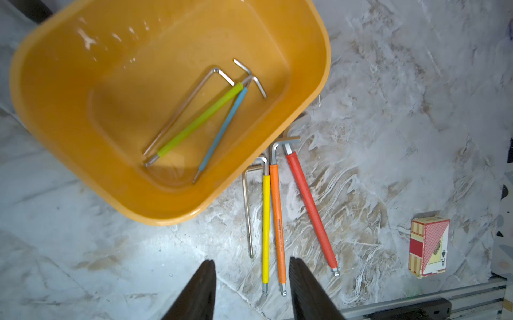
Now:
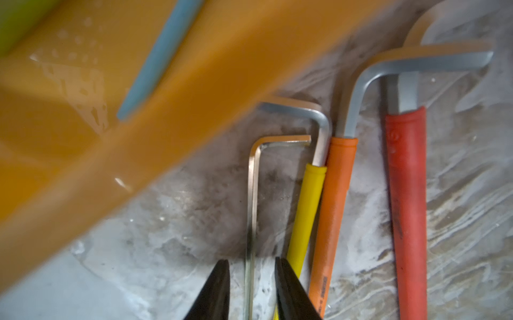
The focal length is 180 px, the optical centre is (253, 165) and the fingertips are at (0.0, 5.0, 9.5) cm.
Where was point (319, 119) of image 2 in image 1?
[264, 160]
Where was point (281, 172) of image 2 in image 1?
[254, 180]
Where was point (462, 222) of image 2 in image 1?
[328, 190]
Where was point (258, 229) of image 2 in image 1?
[249, 205]
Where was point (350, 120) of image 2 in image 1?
[273, 158]
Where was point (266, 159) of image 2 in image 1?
[248, 176]
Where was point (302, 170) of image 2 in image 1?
[262, 178]
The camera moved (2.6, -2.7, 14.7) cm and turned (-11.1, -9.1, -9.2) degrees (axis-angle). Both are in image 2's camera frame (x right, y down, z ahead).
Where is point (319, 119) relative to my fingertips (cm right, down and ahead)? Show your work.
In image 1: (264, 160)
Lens distortion: small, but non-square pixels can throw off triangulation
Depth: about 8.2 cm
Right of the camera = (x - centre x) * depth / focal length = (319 - 253) * 8.2 / 180 = 3.0 cm
Down from the camera = (y - centre y) * depth / focal length = (119 - 165) * 8.2 / 180 = -2.1 cm
From the fingertips = (right, down, depth) - fingertips = (3.0, -2.1, 8.2) - (0.0, 5.0, 9.5) = (3.0, -7.1, -1.3) cm
Is that point where the fingertips would close? no
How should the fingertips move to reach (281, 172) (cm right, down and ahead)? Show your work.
In image 1: (254, 180)
Lens distortion: small, but non-square pixels can throw off triangulation
Depth: about 9.0 cm
Right of the camera = (x - centre x) * depth / focal length = (281 - 253) * 9.0 / 180 = 1.4 cm
Down from the camera = (y - centre y) * depth / focal length = (172 - 165) * 9.0 / 180 = 0.3 cm
From the fingertips = (right, down, depth) - fingertips = (1.4, 0.3, 9.0) - (0.0, 5.0, 9.5) = (1.4, -4.7, -0.5) cm
Is that point where the fingertips would close? no
